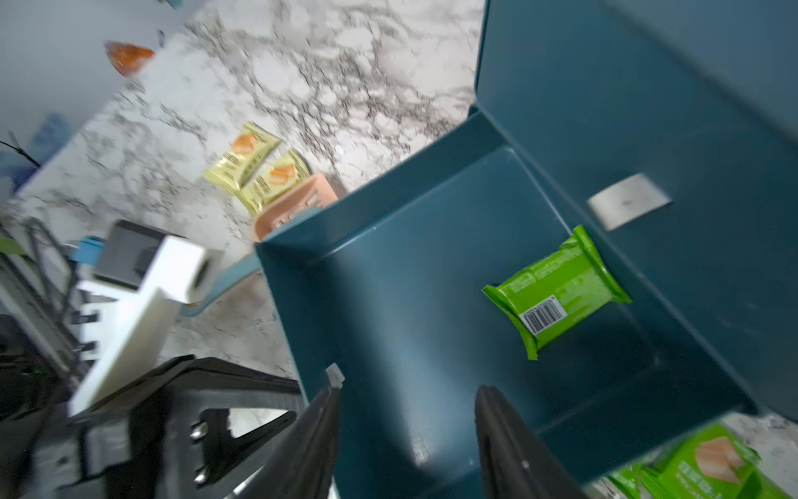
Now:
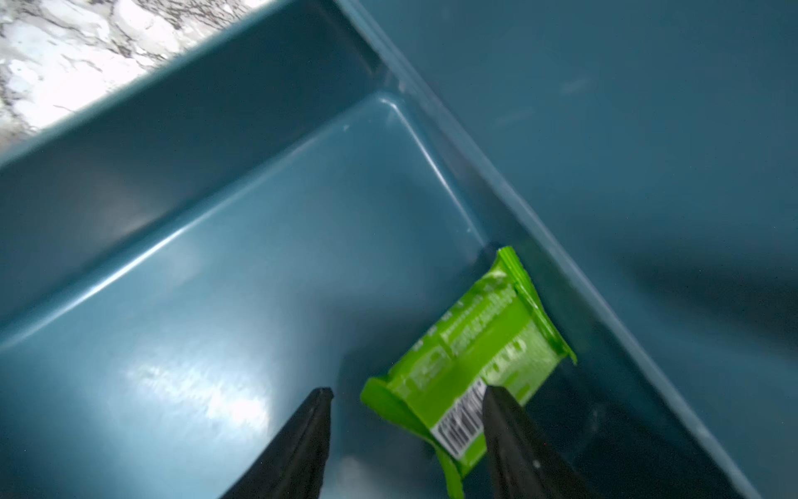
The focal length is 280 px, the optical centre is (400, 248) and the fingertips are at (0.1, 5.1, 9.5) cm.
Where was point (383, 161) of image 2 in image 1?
[499, 181]
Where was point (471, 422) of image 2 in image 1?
[546, 319]
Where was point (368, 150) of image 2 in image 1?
[492, 175]
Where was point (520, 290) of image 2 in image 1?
[586, 250]
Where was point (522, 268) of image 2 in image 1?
[589, 239]
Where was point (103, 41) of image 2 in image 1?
[368, 133]
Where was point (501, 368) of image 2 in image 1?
[569, 292]
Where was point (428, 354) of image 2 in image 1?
[521, 276]
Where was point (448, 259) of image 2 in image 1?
[542, 233]
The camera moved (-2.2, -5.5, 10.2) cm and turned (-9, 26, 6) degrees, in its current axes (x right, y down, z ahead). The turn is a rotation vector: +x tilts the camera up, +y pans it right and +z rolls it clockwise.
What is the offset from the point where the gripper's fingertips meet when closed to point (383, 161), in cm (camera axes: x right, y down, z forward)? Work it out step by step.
Same point in image 1: (499, 181)
Lens distortion: small
Without the rotation = (499, 181) rotated by (9, -26, -6) degrees = (360, 133)
Disparity in y = 133 - 161 = -28 px
Pixels from centre = 133 - 248 = -115 px
Depth = (focal length * move down - pixels from centre * move ahead) / disparity = (280 * (-5.5) - (-115) * 10.2) / (-28) = (-1540 - (-1173)) / (-28) = -367 / (-28) = 13.1 cm
Right of the camera ≈ -0.8 cm
Down from the camera ≈ -3.8 cm
Offset = (right, down, depth) - fingertips = (-0.8, -3.8, 13.1) - (0.1, 5.1, 9.5) = (-0.9, -8.9, 3.6) cm
Would the fingertips close on that exact spot? no
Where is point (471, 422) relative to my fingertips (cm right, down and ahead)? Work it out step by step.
Same point in image 1: (546, 319)
Lens distortion: small
Without the rotation = (546, 319) rotated by (9, -26, -6) degrees = (409, 260)
Disparity in y = 260 - 422 = -162 px
Pixels from centre = 260 - 248 = 12 px
Depth = (focal length * move down - pixels from centre * move ahead) / disparity = (280 * (-5.5) - 12 * 10.2) / (-162) = (-1540 - 122.4) / (-162) = -1662.4 / (-162) = 10.3 cm
Right of the camera ≈ 2.6 cm
Down from the camera ≈ 6.0 cm
Offset = (right, down, depth) - fingertips = (2.6, 6.0, 10.3) - (0.1, 5.1, 9.5) = (2.5, 0.9, 0.8) cm
Would the fingertips close on that exact spot? maybe
